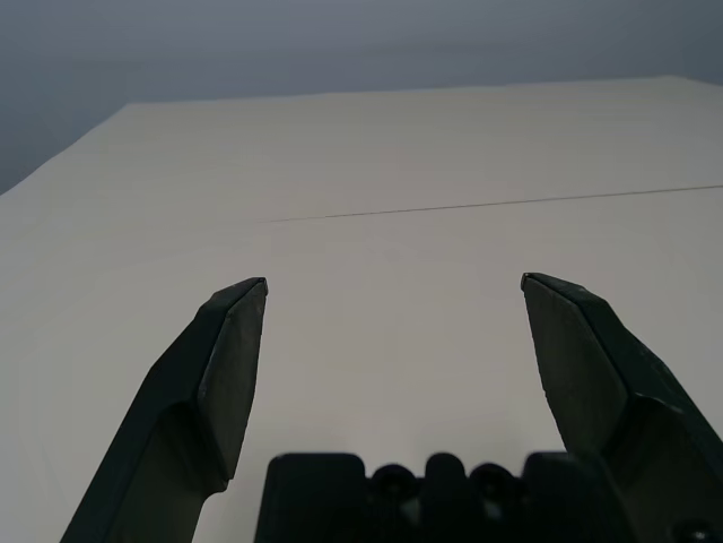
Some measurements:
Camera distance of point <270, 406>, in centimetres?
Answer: 22.5 cm, roughly.
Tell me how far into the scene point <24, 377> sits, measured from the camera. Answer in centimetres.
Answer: Point <24, 377> sits about 24.8 cm away.
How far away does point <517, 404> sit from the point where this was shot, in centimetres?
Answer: About 21.8 cm.
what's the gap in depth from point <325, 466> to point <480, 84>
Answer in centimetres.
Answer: Depth difference is 71.4 cm.
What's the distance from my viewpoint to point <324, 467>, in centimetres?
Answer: 6.3 cm.
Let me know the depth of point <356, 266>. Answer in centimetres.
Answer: About 33.0 cm.
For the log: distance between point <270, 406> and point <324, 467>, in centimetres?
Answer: Somewhere around 17.2 cm.
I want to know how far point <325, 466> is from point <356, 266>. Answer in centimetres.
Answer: I'd say 26.9 cm.
